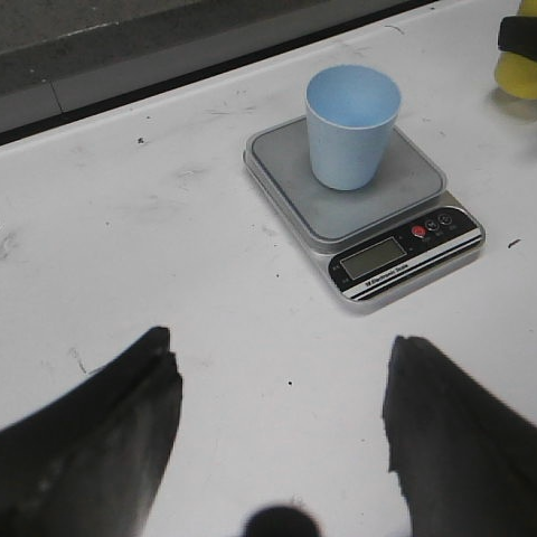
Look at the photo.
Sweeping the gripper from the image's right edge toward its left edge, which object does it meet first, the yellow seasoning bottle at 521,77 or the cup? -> the yellow seasoning bottle
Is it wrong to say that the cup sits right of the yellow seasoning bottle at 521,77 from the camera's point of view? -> yes
